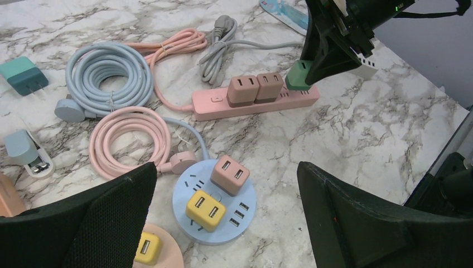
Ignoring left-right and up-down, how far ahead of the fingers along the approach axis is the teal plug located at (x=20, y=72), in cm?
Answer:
It's 21.0 cm.
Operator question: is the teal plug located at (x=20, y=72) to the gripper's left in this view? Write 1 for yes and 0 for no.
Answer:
1
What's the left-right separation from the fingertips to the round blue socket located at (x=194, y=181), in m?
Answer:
0.050 m left, approximately.
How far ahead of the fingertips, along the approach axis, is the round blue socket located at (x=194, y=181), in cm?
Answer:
7.7 cm ahead.
